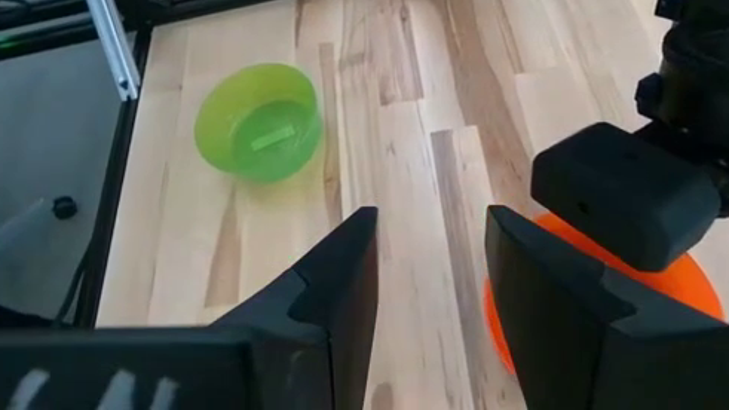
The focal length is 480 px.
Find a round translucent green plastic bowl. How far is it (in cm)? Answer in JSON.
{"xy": [259, 128], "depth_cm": 48.5}
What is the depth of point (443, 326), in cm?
36.6
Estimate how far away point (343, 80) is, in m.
0.497
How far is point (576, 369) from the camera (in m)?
0.064
